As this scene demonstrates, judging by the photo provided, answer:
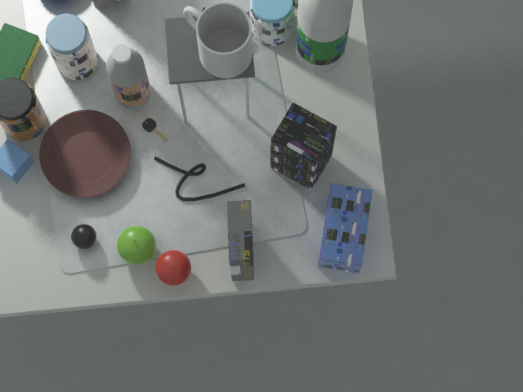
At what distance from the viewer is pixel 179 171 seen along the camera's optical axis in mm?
2352

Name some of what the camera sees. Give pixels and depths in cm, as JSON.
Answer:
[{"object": "box", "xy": [302, 145], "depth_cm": 218.3}, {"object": "plate", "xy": [85, 153], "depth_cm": 236.1}]

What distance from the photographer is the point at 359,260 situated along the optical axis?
2245 mm

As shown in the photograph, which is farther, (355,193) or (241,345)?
(241,345)

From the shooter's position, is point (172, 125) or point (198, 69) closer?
point (198, 69)

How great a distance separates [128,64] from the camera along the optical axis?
2.218 m

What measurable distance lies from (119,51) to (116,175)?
243 mm

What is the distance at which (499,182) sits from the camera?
330.8 centimetres

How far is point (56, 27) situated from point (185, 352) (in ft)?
3.790

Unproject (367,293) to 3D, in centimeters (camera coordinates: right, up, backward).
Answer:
(25.2, -23.3, -324.3)

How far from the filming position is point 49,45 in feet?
7.436

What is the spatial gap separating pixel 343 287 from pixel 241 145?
959 mm

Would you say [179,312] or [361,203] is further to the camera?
[179,312]

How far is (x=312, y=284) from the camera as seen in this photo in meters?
2.312

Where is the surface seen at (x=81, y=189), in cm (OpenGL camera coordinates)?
(-30.9, 1.1, -233.5)

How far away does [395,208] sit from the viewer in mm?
3293

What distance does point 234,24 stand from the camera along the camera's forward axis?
212.8cm

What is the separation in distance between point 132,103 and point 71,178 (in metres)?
0.167
